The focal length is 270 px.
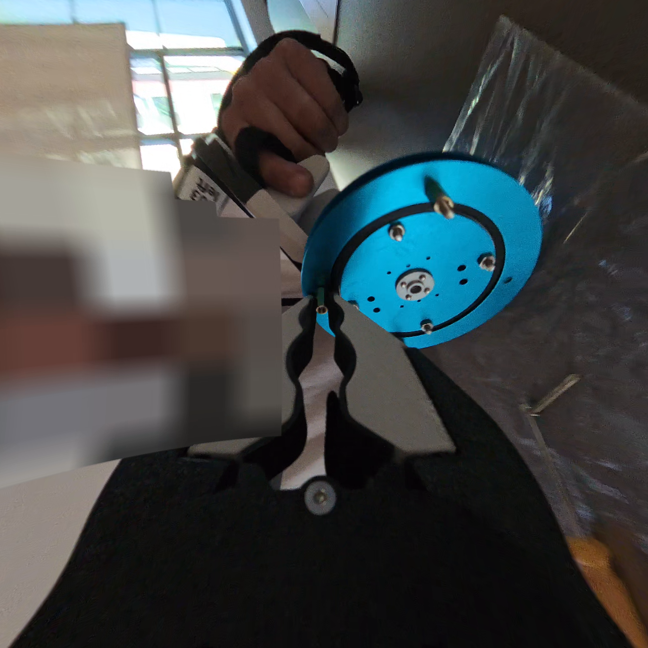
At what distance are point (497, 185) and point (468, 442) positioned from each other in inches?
3.94

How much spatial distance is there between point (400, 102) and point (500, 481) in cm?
25.9

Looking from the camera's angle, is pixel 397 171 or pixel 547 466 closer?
pixel 397 171

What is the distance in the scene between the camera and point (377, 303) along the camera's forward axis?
15.9 centimetres

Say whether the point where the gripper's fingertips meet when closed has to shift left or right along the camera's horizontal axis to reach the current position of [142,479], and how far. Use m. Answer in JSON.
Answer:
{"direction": "left", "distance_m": 0.038}

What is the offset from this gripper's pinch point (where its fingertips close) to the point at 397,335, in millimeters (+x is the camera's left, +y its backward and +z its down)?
(-49, -28, 23)

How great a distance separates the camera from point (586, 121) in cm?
11.0

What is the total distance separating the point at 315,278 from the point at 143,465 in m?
0.11

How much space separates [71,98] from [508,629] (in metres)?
3.50

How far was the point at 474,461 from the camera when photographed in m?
0.06

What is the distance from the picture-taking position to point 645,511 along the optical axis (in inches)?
4.81

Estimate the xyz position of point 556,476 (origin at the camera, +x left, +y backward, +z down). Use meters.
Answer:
(-0.136, -0.159, 0.089)

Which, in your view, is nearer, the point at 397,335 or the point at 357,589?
the point at 357,589

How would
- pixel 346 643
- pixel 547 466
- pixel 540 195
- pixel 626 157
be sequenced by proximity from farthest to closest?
1. pixel 547 466
2. pixel 540 195
3. pixel 626 157
4. pixel 346 643

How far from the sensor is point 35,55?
2190mm

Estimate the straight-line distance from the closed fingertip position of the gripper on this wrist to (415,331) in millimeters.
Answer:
69

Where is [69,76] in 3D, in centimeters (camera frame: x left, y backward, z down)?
(207.6, -221.9, -202.4)

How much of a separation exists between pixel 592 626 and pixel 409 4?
0.970ft

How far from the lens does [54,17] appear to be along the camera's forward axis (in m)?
2.73

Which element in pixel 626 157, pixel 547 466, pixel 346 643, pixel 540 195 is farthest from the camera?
pixel 547 466

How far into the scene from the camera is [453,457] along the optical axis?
0.204 ft

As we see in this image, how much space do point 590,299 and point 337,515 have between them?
0.483ft

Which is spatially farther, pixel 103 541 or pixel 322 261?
pixel 322 261

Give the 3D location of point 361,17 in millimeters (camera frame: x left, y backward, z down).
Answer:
(-32, -234, -264)

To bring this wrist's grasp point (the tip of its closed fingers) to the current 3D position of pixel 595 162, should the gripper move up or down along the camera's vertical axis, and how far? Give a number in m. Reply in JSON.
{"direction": "up", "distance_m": 0.050}

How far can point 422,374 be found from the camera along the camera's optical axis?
84 mm

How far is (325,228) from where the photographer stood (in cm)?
12.3
